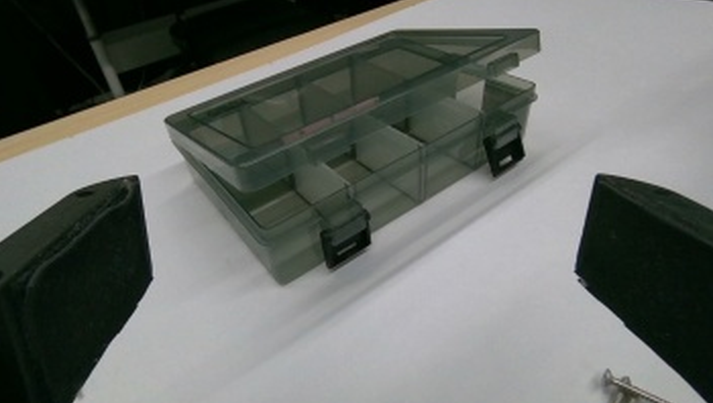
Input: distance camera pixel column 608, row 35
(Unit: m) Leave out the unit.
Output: 0.429
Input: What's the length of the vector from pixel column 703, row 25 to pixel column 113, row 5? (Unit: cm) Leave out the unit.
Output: 165.0
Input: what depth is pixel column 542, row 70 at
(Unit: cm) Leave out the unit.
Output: 38.5
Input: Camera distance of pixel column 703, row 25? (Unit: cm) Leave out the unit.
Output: 42.9
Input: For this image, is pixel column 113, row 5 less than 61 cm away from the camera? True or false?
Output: false
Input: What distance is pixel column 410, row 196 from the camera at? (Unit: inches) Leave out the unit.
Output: 9.9
